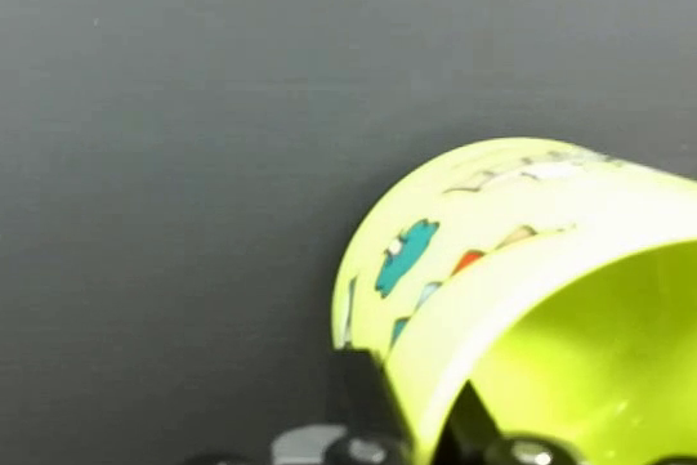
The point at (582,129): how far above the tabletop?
0 millimetres

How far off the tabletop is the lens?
237 millimetres

